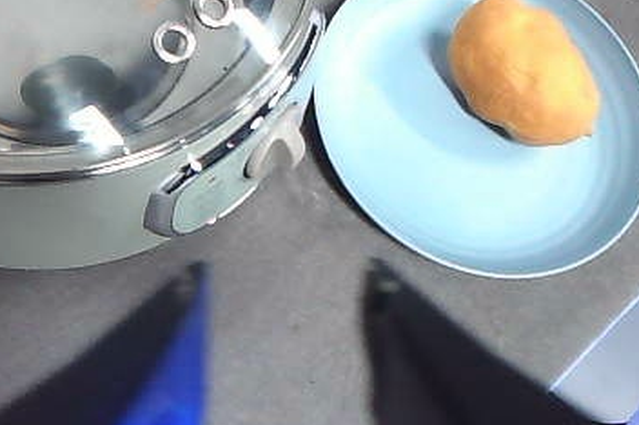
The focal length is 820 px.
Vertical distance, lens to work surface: 43 centimeters.
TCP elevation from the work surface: 29 centimeters.
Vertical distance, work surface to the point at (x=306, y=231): 0 centimeters.
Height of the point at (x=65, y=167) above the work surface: 14 centimeters.
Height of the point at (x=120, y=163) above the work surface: 14 centimeters.
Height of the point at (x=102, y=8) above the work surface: 6 centimeters.
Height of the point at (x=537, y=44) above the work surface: 6 centimeters.
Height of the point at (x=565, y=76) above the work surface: 6 centimeters.
